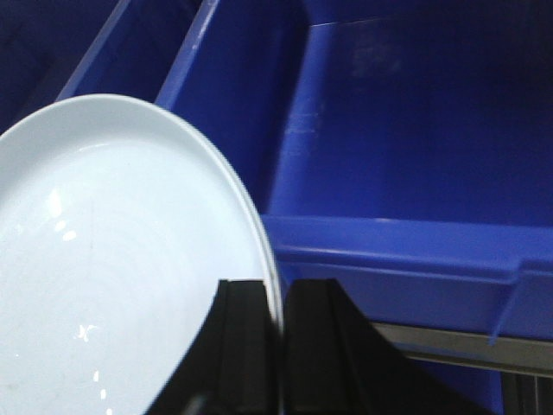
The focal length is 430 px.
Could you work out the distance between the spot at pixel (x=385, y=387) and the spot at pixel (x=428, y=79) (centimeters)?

approx 49.6 cm

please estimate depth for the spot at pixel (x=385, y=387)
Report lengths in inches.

Looks like 2.7 in.

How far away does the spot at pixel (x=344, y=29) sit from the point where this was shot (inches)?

Around 23.8 in.

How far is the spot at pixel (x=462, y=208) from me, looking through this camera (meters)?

0.400 m.

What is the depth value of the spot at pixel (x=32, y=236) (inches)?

The depth is 6.8 in.

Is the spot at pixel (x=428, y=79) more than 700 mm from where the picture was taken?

No.

